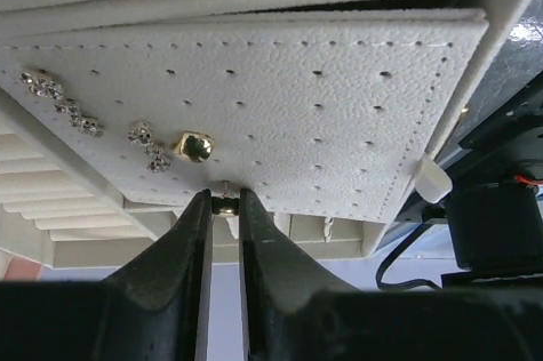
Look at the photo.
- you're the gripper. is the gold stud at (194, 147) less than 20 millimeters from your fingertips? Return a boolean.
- false
